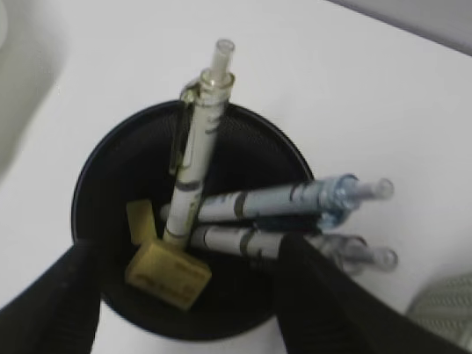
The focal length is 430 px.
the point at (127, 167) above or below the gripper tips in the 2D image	above
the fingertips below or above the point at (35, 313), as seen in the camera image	above
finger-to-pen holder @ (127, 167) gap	6.9 centimeters
